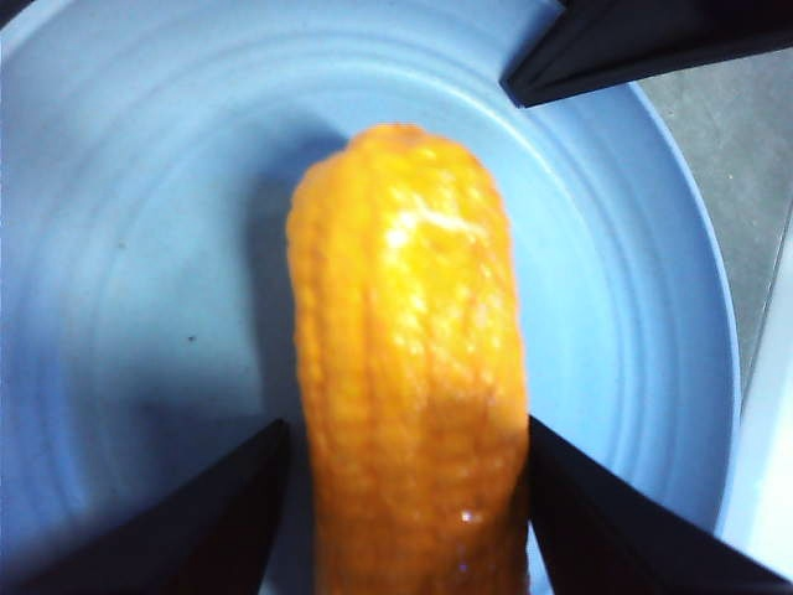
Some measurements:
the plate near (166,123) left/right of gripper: left
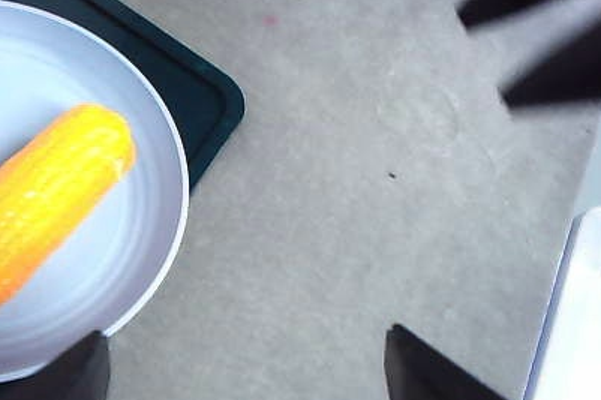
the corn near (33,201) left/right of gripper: left
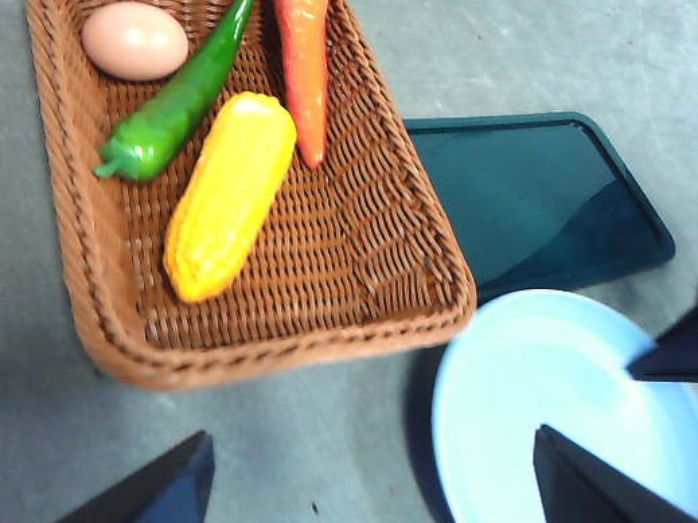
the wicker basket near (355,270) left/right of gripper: left
